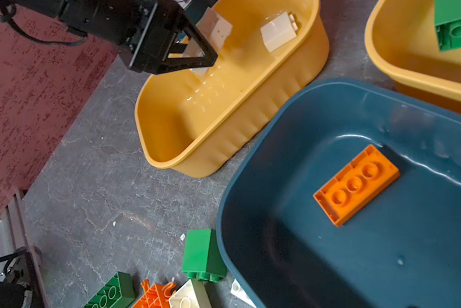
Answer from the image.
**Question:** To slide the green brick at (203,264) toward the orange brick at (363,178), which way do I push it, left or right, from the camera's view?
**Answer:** Right.

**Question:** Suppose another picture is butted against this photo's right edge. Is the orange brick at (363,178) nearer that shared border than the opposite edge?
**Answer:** Yes.

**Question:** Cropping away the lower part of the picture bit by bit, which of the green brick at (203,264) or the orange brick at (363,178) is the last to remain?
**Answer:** The orange brick.

